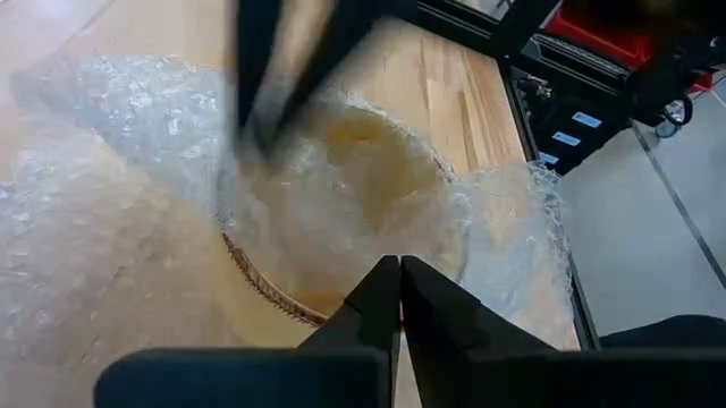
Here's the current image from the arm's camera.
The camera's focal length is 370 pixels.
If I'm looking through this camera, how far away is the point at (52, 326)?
6.4in
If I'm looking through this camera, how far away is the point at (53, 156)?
8.1in
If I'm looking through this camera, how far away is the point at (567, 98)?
20.8in
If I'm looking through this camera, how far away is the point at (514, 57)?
19.7in
